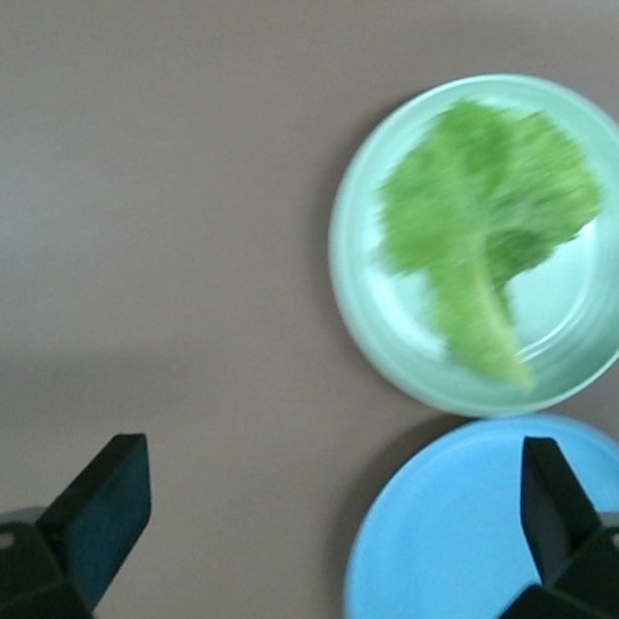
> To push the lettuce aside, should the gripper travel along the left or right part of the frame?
right
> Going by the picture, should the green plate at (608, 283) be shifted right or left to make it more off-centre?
right
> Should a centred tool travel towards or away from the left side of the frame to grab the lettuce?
away from
